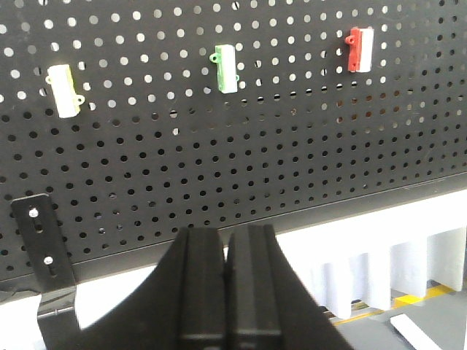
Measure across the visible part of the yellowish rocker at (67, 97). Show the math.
Real size: about 3.8 cm
Edges: (56, 66), (74, 116)
Apparent size = sqrt((74 - 56)^2 + (116 - 66)^2) = 53 px
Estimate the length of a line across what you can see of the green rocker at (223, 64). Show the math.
Real size: about 3.9 cm
Edges: (221, 44), (227, 93)
Apparent size = sqrt((227 - 221)^2 + (93 - 44)^2) = 49 px
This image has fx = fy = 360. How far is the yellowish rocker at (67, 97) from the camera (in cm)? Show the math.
Distance = focal length * real size / apparent size = 360 * 3.8 / 53 = 25.8 cm
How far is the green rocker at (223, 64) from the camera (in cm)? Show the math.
Distance = focal length * real size / apparent size = 360 * 3.9 / 49 = 28.7 cm
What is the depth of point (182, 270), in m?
0.086
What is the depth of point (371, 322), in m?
1.314
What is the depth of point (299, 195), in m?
0.362
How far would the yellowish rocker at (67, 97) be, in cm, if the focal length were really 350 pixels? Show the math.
Distance = focal length * real size / apparent size = 350 * 3.8 / 53 = 25.1 cm
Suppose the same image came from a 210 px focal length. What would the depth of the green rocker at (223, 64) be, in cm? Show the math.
Distance = focal length * real size / apparent size = 210 * 3.9 / 49 = 16.7 cm
